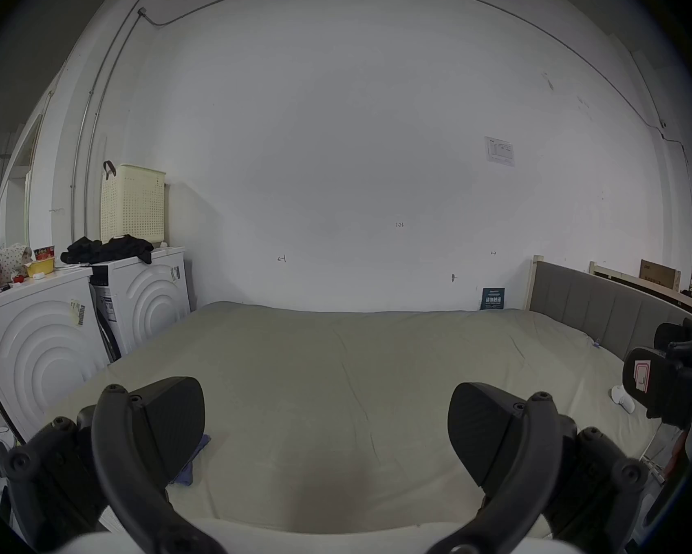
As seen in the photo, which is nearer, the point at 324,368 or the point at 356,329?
the point at 324,368

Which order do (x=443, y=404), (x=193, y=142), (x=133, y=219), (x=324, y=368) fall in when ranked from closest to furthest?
(x=443, y=404), (x=324, y=368), (x=133, y=219), (x=193, y=142)

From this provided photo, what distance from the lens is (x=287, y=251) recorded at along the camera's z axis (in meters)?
1.235

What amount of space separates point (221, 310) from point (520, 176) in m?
1.956

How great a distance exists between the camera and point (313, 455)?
36.7 centimetres

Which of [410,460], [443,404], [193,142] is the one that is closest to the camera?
[410,460]

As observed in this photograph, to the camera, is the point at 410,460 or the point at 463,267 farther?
the point at 463,267

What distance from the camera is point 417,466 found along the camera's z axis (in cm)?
33.8

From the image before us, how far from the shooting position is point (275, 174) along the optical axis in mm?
1153

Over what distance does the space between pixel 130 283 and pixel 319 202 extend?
1016 mm

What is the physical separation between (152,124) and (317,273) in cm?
169.9

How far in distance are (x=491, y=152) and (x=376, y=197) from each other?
80.6cm

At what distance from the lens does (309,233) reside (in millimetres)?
1214

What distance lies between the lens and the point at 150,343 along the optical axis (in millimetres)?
673

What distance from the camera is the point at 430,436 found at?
41.1 cm

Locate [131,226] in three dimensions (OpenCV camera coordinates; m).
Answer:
(-1.127, -0.270, 0.843)

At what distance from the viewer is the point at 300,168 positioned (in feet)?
3.762

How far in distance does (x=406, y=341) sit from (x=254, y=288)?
0.891 metres

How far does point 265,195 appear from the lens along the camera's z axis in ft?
3.862

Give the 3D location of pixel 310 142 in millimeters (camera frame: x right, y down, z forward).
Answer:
(-182, -738, 1116)

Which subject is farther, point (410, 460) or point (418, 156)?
point (418, 156)

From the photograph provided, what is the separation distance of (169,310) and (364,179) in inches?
49.73

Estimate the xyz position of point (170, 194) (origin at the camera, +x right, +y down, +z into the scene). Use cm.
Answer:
(-115.2, -55.0, 116.8)
